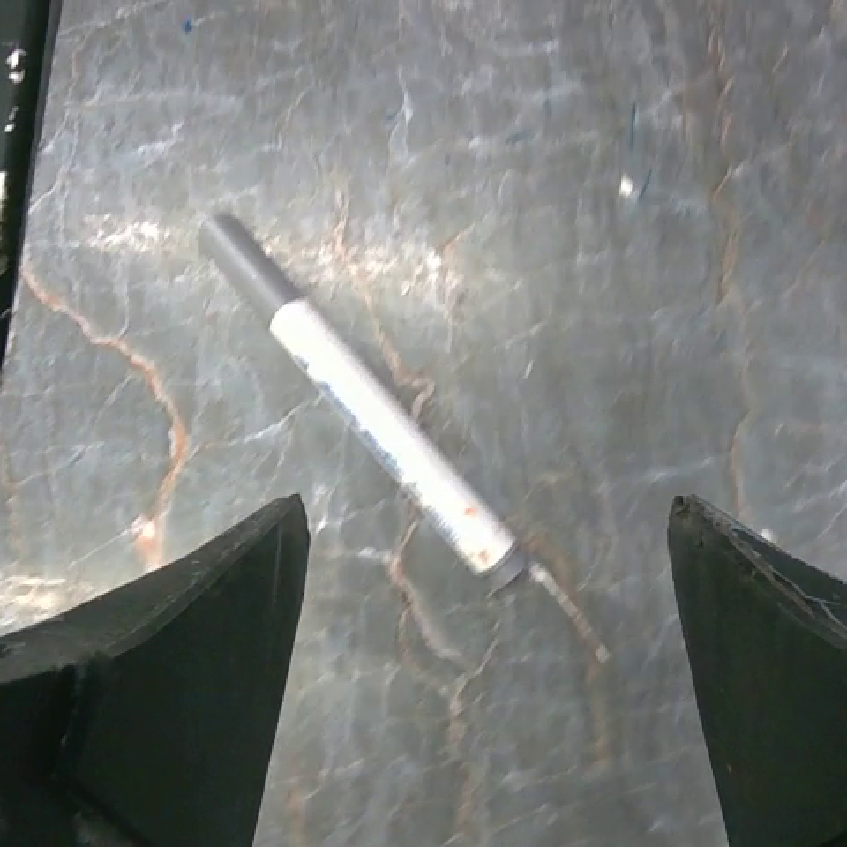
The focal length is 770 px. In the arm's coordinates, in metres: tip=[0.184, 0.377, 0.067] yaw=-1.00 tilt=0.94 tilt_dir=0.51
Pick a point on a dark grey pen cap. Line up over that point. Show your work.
Dark grey pen cap: at (253, 272)
Going straight down, the gripper lands at: (470, 497)
Offset right in the picture ~ -0.060 m
Offset up in the picture ~ 0.061 m
Picture right, in the arm's axes = (cos(yaw), sin(yaw)) = (cos(-1.00), sin(-1.00)) = (0.540, -0.841)
Picture up, in the arm's axes = (-sin(yaw), cos(yaw)) = (0.841, 0.540)
Move = offset right * picture right + offset up * picture up = -0.060 * (0.540, -0.841) + 0.061 * (0.841, 0.540) = (0.019, 0.083) m
New position = tip + move = (0.184, 0.377) + (0.019, 0.083) = (0.203, 0.460) m
Length of the move = sqrt(0.019**2 + 0.083**2) = 0.085 m
Lined up before moving (within 0.02 m)? 0.085 >= 0.02, so no
